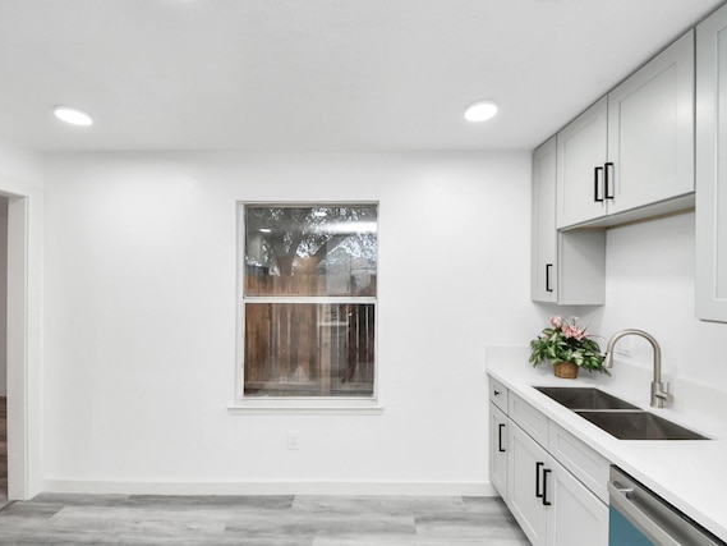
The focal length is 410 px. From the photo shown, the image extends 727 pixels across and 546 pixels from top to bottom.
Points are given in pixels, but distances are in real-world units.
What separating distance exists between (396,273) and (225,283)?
116 centimetres

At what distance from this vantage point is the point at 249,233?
9.58 feet

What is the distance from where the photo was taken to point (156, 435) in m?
2.75

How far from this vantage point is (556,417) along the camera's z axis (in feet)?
5.78

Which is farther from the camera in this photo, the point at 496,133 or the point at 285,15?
the point at 496,133

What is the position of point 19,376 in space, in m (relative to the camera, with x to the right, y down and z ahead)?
(-2.23, 0.67, 2.62)

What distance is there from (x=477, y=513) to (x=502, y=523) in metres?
0.16

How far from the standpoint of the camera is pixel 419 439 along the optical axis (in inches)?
108

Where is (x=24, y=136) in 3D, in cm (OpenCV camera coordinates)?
(-205, -83, 245)

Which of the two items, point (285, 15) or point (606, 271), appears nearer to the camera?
point (285, 15)

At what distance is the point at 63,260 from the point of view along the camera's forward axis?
2759 millimetres

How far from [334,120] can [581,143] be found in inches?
51.1

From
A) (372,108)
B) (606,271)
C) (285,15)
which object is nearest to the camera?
(285,15)

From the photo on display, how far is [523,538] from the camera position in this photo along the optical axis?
2292 millimetres

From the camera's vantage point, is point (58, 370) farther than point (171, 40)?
Yes

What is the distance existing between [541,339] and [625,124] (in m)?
1.34

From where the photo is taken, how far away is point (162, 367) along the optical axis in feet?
9.05

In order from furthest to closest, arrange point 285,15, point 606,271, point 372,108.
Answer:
1. point 606,271
2. point 372,108
3. point 285,15

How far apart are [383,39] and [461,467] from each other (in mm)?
2571

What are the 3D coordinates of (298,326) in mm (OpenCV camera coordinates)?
(-467, 384, 2918)

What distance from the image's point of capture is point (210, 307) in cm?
276

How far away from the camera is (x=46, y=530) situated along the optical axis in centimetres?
235

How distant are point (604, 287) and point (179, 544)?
2879 millimetres
